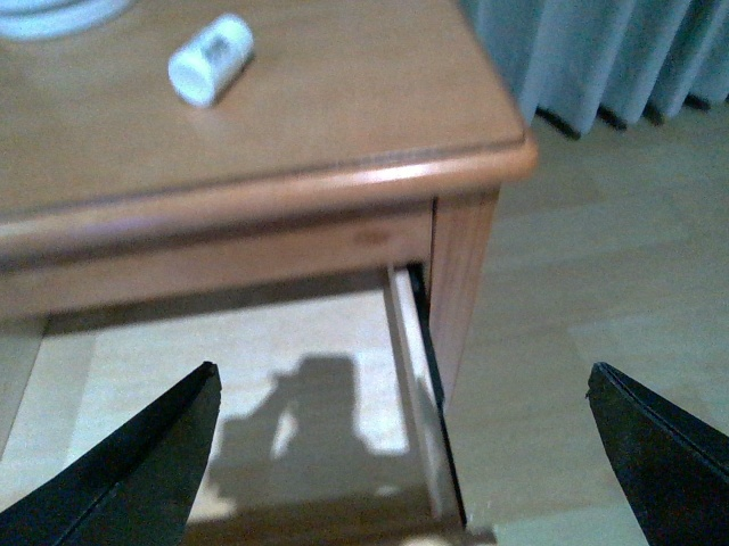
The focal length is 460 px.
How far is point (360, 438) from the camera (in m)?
0.35
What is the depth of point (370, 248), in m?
0.29
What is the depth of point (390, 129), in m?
0.25
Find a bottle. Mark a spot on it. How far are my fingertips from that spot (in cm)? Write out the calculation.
Where the fingertips would meet: pixel (400, 380), depth ≈ 10.0 cm
Bottle: pixel (211, 59), depth ≈ 25.9 cm
Ahead = object depth - fingertip depth = 25.9 - 10.0 = 15.9 cm
Right of the fingertips ≈ -9.6 cm
Down from the fingertips ≈ -14.9 cm
Straight-line distance = √(ahead² + right² + down²) = √(15.9² + (-9.6)² + (-14.9)²) = 23.8 cm
